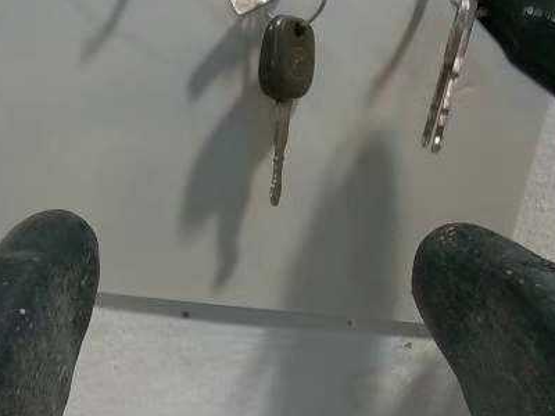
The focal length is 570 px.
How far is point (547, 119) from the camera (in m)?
0.25
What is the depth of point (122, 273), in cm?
27.2
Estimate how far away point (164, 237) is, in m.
0.27
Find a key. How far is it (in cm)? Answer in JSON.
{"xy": [286, 72], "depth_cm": 22.3}
